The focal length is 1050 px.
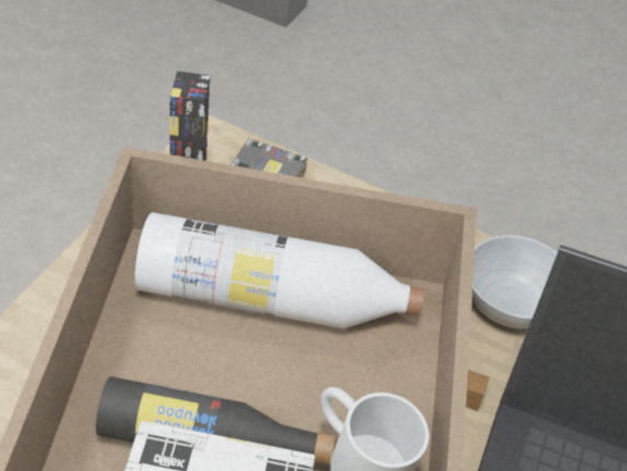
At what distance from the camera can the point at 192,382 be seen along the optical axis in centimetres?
111.2

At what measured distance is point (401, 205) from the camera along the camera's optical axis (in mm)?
1165

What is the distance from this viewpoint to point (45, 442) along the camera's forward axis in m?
1.011

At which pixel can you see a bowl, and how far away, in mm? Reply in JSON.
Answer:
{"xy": [510, 277], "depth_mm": 1259}

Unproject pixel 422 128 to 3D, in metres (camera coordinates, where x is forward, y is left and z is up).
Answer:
(2.890, -0.295, 0.290)

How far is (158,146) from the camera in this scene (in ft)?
8.970

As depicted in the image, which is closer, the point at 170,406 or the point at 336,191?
the point at 170,406

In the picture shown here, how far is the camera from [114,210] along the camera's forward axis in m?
1.136

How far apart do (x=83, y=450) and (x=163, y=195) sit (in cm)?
31.5

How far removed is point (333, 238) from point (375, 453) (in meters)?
0.282

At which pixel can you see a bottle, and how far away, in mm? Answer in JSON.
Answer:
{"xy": [199, 417], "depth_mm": 1015}

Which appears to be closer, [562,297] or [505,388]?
[562,297]

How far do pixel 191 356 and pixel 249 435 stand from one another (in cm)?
15.2

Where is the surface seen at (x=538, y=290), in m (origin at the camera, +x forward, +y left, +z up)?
(1.247, -0.261, -0.064)

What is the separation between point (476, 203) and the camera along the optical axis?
270.8 cm

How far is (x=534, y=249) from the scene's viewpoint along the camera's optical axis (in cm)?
124.7

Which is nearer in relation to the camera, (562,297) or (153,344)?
(562,297)

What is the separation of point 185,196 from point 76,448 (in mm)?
317

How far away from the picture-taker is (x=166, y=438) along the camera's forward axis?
98.4cm
